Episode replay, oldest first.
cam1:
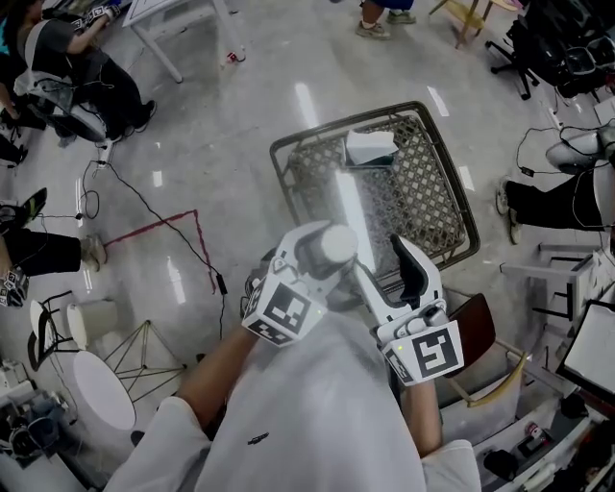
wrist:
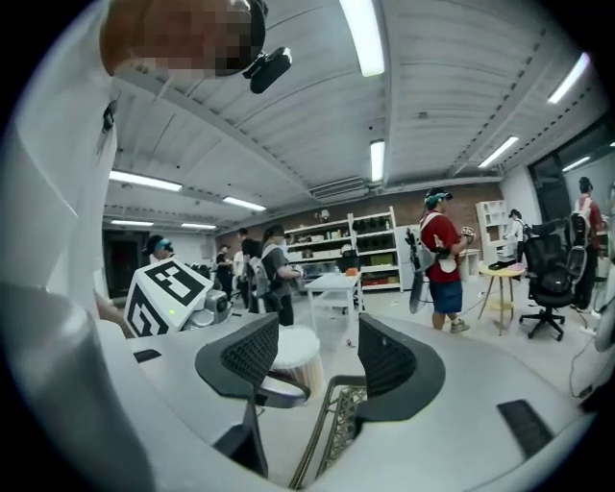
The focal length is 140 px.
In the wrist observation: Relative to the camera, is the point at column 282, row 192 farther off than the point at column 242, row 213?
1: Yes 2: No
2: No
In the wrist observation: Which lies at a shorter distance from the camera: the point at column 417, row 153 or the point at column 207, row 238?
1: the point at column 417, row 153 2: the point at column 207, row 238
1: the point at column 417, row 153
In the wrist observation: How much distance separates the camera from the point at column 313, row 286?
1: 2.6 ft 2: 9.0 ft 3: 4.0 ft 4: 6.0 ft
4: 6.0 ft
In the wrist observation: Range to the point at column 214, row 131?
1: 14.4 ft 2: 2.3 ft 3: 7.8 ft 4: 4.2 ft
4: 4.2 ft
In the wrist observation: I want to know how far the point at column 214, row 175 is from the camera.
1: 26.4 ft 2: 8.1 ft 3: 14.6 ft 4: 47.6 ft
2: 8.1 ft
